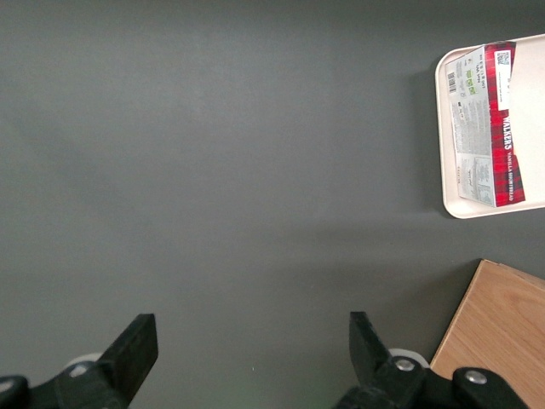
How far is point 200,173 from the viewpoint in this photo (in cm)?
54.9

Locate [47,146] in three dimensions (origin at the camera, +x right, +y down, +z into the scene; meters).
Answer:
(-0.379, -0.103, 0.546)

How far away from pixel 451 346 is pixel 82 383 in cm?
61.8

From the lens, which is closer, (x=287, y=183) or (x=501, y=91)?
(x=501, y=91)

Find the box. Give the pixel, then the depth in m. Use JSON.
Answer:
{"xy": [487, 123], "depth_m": 0.439}

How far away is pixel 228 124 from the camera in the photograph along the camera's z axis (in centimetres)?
53.4

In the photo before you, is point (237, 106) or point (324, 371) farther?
point (324, 371)

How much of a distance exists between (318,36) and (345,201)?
26.3cm

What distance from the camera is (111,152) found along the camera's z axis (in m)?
0.546

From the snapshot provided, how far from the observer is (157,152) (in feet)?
1.786

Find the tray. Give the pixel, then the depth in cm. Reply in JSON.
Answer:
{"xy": [532, 85], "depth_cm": 51.5}

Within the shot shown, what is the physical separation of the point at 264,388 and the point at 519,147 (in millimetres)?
613

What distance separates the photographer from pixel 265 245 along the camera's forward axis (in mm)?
571

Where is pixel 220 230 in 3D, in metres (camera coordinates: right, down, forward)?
(-0.094, 0.037, 0.567)

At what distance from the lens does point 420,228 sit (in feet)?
1.842

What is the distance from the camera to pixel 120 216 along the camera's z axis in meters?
0.566

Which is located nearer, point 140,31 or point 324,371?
point 140,31

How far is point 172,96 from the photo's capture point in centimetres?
52.7

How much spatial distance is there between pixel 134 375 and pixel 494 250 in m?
0.618
